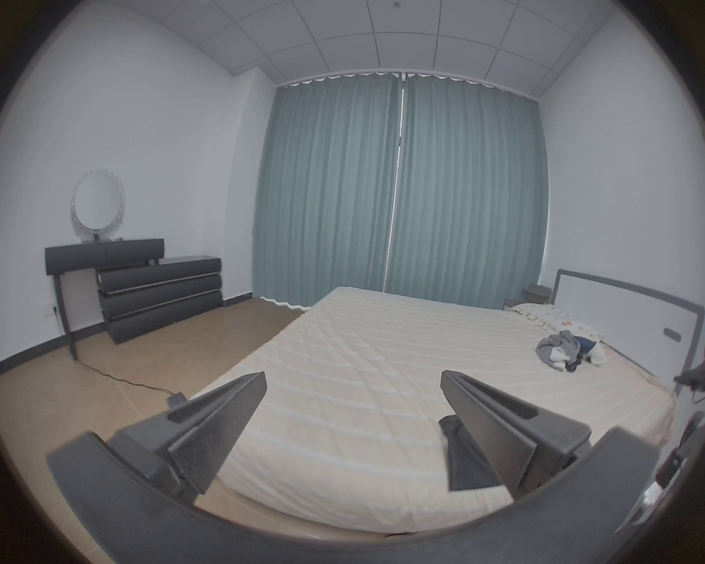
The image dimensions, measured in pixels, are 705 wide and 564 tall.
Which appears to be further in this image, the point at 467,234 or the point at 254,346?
the point at 467,234

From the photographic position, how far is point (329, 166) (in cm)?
183.9

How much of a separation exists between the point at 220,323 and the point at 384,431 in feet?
6.02

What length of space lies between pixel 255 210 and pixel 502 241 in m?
2.79

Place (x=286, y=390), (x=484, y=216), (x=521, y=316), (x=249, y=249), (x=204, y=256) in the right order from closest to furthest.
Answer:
(x=286, y=390) → (x=521, y=316) → (x=484, y=216) → (x=204, y=256) → (x=249, y=249)

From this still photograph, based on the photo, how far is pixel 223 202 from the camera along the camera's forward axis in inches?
66.21

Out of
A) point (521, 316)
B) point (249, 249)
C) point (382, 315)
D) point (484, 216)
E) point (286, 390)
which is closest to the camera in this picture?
point (286, 390)

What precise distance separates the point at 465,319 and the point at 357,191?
152.6 centimetres

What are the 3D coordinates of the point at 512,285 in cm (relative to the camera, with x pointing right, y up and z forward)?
(166.4, -3.8, 162.1)

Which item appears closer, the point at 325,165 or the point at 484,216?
the point at 484,216

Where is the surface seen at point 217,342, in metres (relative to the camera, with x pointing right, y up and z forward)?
(-1.090, -0.490, 1.302)

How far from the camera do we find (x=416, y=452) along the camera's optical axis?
28.7 centimetres

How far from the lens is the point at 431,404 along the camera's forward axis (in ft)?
1.39

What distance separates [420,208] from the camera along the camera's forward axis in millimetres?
1722

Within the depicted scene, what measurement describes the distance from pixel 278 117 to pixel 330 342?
107.09 inches

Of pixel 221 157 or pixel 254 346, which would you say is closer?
pixel 254 346

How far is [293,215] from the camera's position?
6.625 feet

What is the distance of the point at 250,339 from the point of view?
4.776ft

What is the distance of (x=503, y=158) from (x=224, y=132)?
9.900 feet

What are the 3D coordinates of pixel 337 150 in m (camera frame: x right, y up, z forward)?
(-0.160, 1.412, 1.789)

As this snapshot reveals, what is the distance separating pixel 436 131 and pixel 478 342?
1.98 metres

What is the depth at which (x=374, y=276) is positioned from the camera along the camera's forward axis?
193.9 centimetres

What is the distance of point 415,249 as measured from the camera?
1804mm
